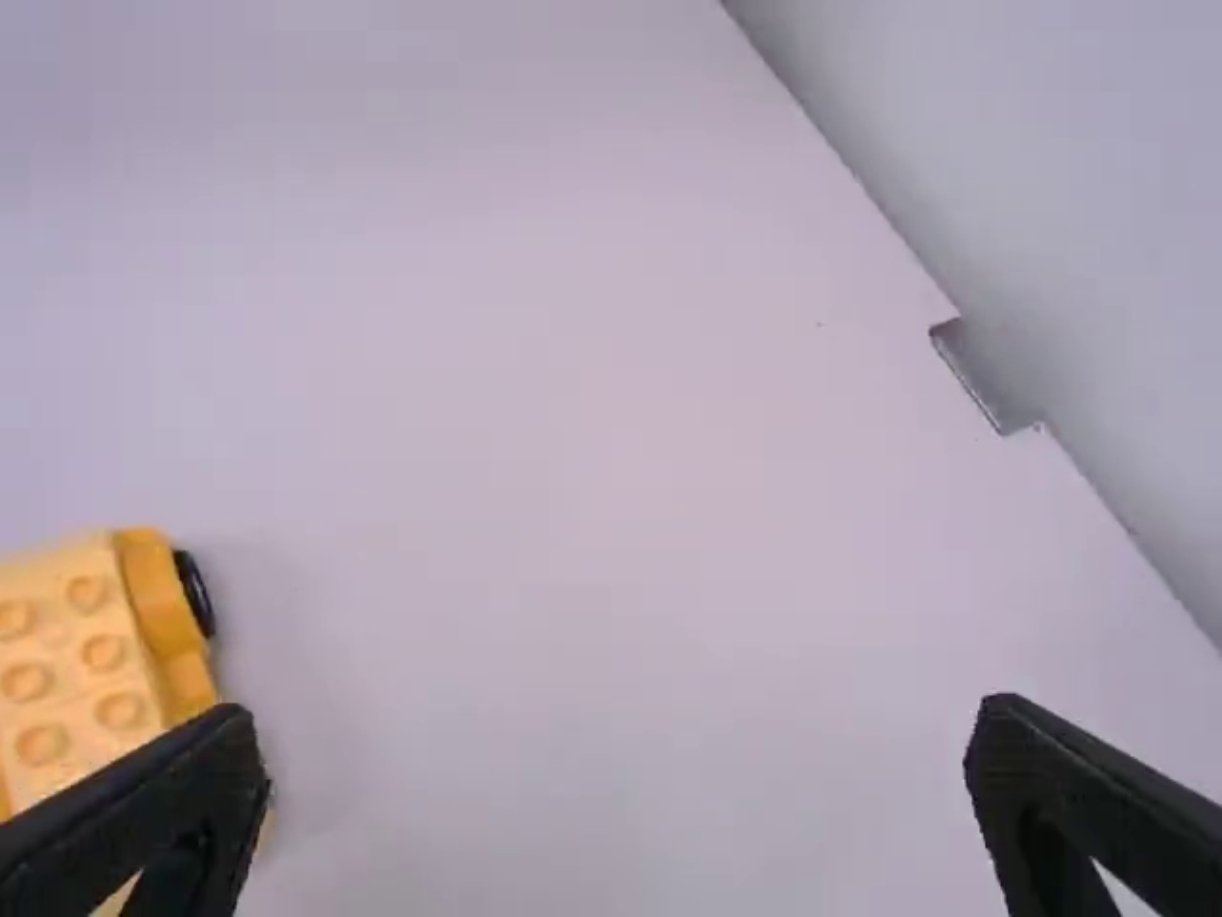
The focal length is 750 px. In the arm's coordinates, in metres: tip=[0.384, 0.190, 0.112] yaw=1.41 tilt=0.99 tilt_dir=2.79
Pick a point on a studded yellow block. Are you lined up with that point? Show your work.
Studded yellow block: pixel (104, 648)
Spot straight below the gripper: (482, 825)
Gap right in the image: about -0.100 m
Gap up in the image: about 0.035 m
Image right, in the arm's axes = (cos(yaw), sin(yaw)) = (cos(1.41), sin(1.41)) = (0.160, 0.987)
Image up, in the arm's axes = (-sin(yaw), cos(yaw)) = (-0.987, 0.160)
Move = gap right * image right + gap up * image up = -0.100 * (0.160, 0.987) + 0.035 * (-0.987, 0.160) = (-0.051, -0.093) m
Goal = tip + move = (0.384, 0.190) + (-0.051, -0.093) = (0.333, 0.097) m
Distance to move = sqrt((-0.051)^2 + (-0.093)^2) = 0.106 m
Lined up (within 0.02 m)? 0.106 >= 0.02, so no
